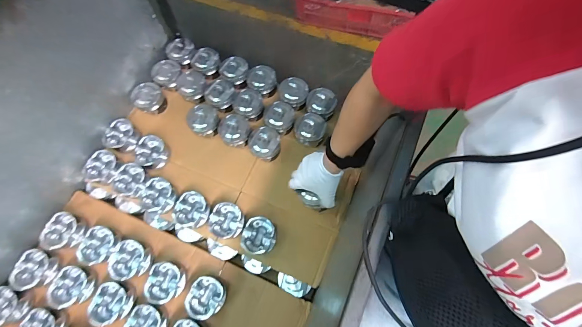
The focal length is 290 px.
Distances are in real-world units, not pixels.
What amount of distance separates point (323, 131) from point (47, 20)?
62.9 centimetres

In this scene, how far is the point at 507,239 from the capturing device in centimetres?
20.2

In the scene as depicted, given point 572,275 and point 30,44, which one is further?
point 30,44

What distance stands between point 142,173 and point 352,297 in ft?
2.106

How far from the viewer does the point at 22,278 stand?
2.220 ft

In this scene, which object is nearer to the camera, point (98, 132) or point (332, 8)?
point (98, 132)

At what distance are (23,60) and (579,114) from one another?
0.792m

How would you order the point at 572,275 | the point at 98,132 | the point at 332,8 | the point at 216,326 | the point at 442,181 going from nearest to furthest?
the point at 572,275 → the point at 442,181 → the point at 216,326 → the point at 98,132 → the point at 332,8

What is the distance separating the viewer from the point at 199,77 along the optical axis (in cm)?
84.9

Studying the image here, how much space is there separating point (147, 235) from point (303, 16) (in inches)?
42.21

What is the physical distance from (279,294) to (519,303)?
0.560 metres

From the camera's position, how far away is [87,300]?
26.73 inches

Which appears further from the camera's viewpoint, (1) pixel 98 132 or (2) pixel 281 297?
(1) pixel 98 132

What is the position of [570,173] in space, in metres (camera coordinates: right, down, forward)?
(0.161, 0.005, 0.168)

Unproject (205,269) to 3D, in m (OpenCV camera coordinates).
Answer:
(-0.210, 0.261, 0.718)

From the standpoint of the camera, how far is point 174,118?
0.860 meters

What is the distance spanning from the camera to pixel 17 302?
0.666 metres

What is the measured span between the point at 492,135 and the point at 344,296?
583mm

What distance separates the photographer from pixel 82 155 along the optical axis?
2.523ft

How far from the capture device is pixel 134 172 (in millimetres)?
777

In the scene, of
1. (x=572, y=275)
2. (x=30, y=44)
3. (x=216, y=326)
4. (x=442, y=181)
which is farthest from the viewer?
(x=216, y=326)

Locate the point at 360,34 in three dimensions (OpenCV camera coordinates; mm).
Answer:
(300, -558, 1265)

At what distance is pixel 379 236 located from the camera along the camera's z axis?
352 mm
